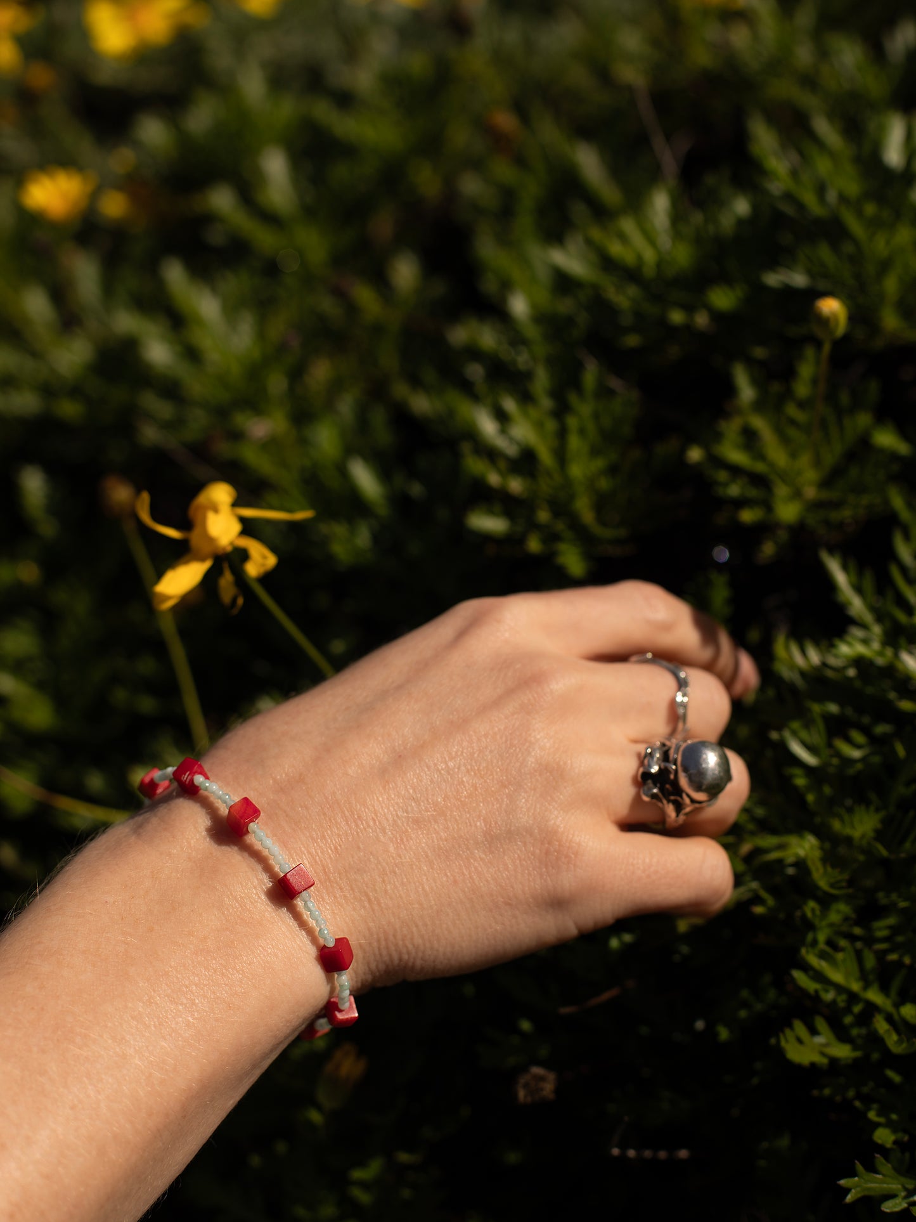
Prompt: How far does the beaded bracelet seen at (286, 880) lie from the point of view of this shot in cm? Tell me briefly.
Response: Around 21.9 centimetres.

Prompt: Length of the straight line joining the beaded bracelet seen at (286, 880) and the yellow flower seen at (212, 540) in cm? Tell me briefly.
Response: That's roughly 7.0 centimetres.

